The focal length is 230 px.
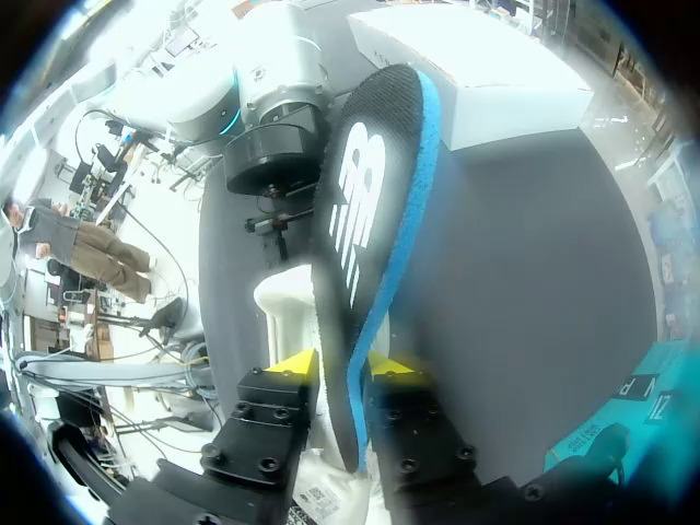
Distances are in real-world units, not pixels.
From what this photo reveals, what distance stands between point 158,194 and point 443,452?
2936mm

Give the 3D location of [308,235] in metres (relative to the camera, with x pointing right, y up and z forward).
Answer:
(-0.039, 0.034, 0.262)

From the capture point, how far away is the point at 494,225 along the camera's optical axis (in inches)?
8.01

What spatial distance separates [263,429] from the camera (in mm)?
61

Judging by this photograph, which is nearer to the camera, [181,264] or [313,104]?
[313,104]

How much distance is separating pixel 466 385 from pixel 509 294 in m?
0.099

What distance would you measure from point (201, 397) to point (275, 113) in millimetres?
1098

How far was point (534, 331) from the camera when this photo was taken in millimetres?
166

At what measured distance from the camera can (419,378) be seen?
0.083 meters

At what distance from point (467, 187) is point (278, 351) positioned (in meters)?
0.249

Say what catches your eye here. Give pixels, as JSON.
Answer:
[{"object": "insole", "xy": [366, 219]}]

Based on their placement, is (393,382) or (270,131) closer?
(393,382)

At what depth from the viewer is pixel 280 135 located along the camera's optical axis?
5.03 inches

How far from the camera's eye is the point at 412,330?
208 mm

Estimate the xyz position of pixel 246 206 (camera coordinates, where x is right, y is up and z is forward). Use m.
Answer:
(-0.140, 0.086, 0.310)

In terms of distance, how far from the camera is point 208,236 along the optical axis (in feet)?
1.064

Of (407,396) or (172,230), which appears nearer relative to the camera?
(407,396)

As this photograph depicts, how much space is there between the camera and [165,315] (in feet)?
2.661
